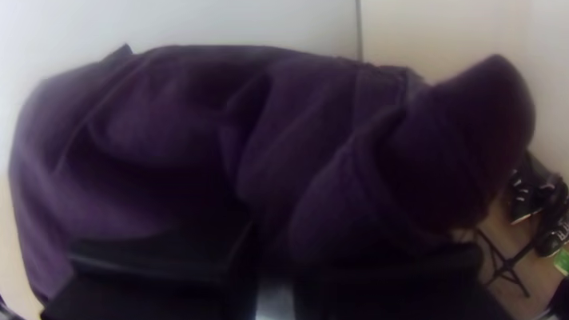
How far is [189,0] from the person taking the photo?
36.6cm

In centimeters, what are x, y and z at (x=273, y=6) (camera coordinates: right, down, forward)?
(-1.8, -26.7, 42.7)

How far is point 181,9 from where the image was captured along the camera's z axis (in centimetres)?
37.0

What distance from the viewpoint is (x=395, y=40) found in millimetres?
516

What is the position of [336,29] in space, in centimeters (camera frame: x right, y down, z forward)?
(10.8, -26.2, 50.3)

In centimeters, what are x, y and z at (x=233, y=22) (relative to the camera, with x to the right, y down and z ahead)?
(-8.7, -23.2, 42.1)

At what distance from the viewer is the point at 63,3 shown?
271 mm

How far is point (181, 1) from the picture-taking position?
1.186ft

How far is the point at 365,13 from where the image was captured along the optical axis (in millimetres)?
496

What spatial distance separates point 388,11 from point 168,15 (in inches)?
16.76

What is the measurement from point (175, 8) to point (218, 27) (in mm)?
83

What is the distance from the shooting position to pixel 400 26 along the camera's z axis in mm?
490

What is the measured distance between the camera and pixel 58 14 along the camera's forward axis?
27.7 cm

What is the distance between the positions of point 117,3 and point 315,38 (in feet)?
1.221

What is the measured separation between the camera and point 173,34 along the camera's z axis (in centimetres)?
39.2
